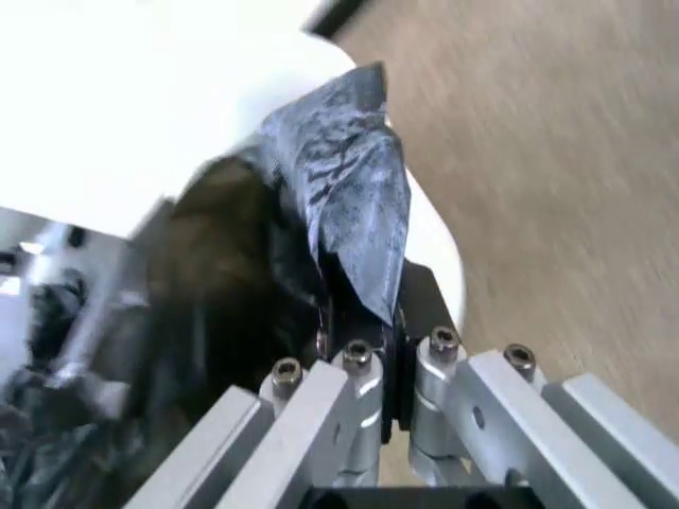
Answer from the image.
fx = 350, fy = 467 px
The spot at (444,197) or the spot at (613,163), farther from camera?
spot at (444,197)
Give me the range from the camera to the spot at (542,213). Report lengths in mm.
387
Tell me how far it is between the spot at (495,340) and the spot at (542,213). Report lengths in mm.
120
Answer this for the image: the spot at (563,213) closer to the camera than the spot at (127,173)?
Yes.
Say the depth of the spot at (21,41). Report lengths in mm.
468
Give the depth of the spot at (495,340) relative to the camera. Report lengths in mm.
396
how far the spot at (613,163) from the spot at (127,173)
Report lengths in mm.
792
